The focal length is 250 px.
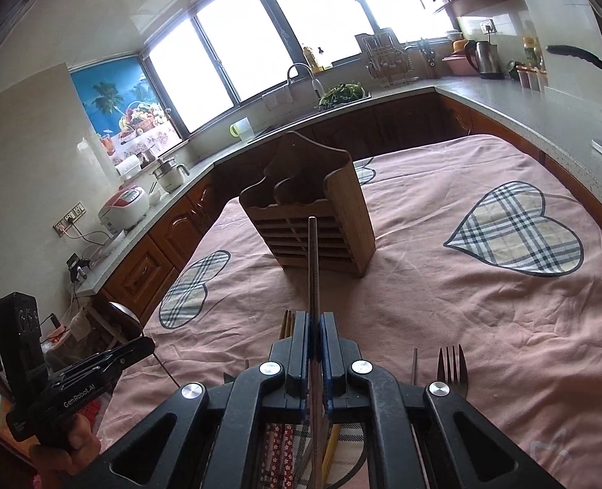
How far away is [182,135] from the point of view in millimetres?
2211

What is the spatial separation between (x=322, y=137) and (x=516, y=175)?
115.4 centimetres

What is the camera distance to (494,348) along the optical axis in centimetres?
16.3

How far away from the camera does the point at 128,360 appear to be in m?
0.168

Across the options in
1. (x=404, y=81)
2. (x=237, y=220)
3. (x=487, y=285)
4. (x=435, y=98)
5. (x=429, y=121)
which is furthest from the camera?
(x=404, y=81)

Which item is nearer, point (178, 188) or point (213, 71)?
point (178, 188)

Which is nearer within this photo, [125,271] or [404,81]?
[125,271]

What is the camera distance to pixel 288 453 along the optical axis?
6.83 inches

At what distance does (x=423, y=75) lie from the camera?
1.227 m

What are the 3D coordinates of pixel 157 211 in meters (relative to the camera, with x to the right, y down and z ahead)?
(-0.756, -0.179, 1.182)

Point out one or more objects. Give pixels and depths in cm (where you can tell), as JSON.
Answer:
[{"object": "holder", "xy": [302, 226]}, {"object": "thin metal chopstick", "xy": [312, 258]}, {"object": "fork", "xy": [453, 372], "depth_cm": 16.9}]

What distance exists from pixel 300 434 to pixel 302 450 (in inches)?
0.71

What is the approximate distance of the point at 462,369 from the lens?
165 mm

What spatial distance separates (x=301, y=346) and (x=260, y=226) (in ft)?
0.911

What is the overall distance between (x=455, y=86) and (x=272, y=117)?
1374 mm

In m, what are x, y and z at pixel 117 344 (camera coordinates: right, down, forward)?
(-0.898, 0.472, 0.925)

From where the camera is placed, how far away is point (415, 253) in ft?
1.002

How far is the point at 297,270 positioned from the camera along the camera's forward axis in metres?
0.383
